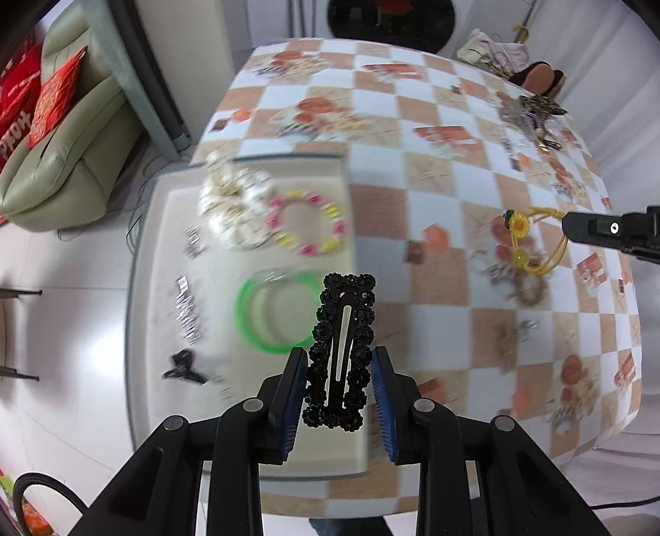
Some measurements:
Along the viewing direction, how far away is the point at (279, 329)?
Approx. 0.226 m.
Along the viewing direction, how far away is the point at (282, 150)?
Approx. 0.297 m.
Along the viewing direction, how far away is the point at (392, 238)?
Approx. 0.264 m.
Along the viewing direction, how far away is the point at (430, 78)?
Approx. 0.368 m.
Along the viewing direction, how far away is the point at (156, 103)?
Approx. 0.687 m.
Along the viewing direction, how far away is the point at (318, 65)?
Approx. 0.363 m.
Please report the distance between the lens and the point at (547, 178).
Approx. 0.315 m.
